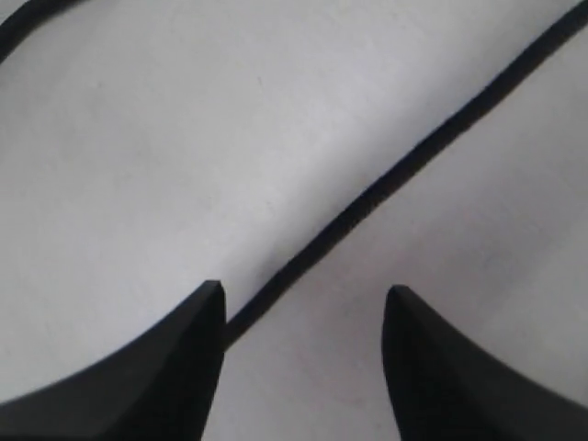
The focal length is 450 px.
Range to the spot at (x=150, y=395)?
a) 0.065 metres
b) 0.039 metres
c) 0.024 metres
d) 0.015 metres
a)
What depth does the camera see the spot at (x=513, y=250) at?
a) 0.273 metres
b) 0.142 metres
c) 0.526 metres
b)
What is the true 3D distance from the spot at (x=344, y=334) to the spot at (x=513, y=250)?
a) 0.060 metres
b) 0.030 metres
a)
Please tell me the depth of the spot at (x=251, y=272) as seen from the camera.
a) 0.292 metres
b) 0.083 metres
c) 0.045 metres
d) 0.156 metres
d)
